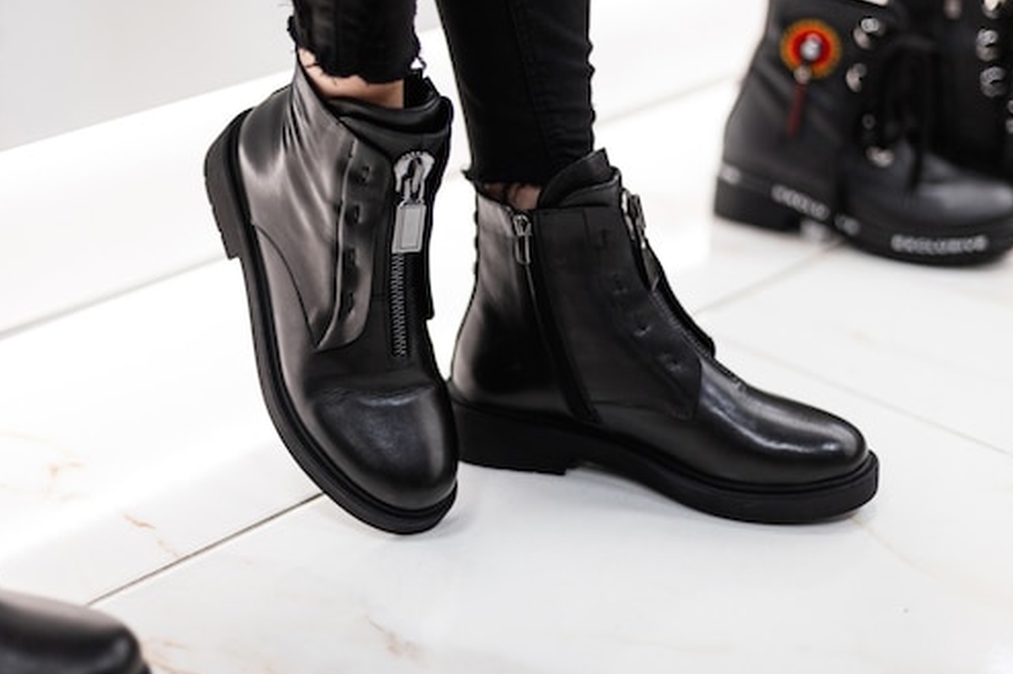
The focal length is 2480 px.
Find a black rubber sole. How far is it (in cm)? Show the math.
Pixel: (651, 470)
Edge pixels: (458, 429), (864, 502)
Apparent size = √((864 − 458)² + (502 − 429)²) = 413 px
Actual size ≈ 25.7 cm
Distance = focal length × actual size / apparent size = 2480 × 25.7 / 413 = 154.3 cm
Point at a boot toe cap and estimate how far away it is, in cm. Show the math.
Pixel: (392, 443)
Edge pixels: (316, 402), (456, 478)
Apparent size = √((456 − 316)² + (478 − 402)²) = 159 px
Actual size ≈ 9.3 cm
Distance = focal length × actual size / apparent size = 2480 × 9.3 / 159 = 145.1 cm
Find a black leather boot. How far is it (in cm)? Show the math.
Pixel: (345, 291)
Edge pixels: (300, 70), (386, 529)
Apparent size = √((386 − 300)² + (529 − 70)²) = 467 px
Actual size ≈ 27.4 cm
Distance = focal length × actual size / apparent size = 2480 × 27.4 / 467 = 145.5 cm
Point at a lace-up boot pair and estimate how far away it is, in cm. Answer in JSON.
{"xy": [907, 123], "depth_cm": 188.8}
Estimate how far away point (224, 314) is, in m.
1.811
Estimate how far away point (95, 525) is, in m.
1.524
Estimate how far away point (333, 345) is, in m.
1.453
